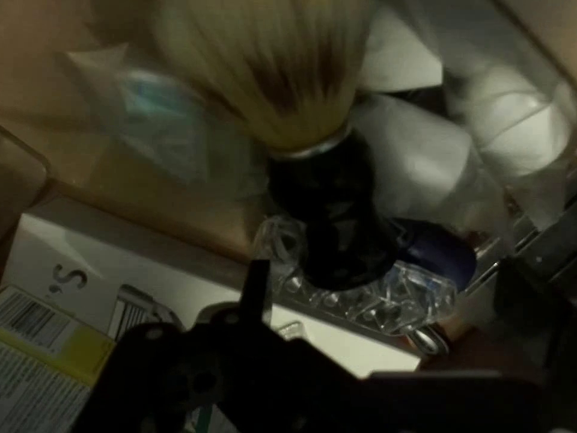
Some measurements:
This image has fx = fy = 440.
Give me the depth of the shaving brush @ <332, 198>. [inches] ~5 inches
Depth comparison between the white box @ <80, 258> and pixel <499, 296>: which is farther? The white box @ <80, 258>
Estimate how far the yellow box @ <19, 373> lies from the white box @ <80, 258> in the physical scene. [inches] ~2 inches
pixel <410, 129> or the yellow box @ <19, 373> nearer to camera Pixel <410, 129>
Checking: how far is pixel <439, 310> from my camera right now in inches? ~7 inches
Could you check which is nearer to the camera, pixel <71, 150> or pixel <198, 64>? Pixel <198, 64>
